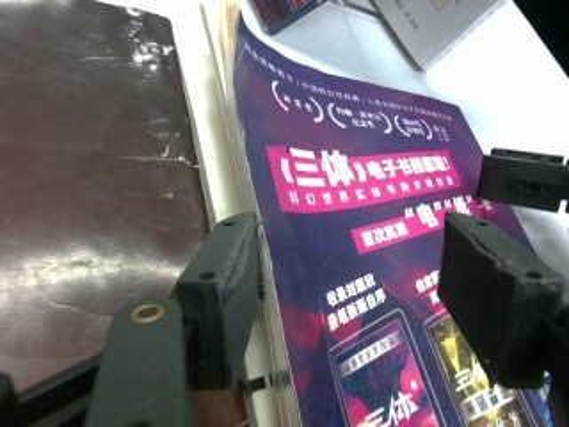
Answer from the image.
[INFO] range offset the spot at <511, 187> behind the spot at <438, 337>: 4.5 centimetres
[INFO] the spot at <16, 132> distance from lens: 11.1 centimetres
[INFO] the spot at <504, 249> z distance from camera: 7.8 centimetres
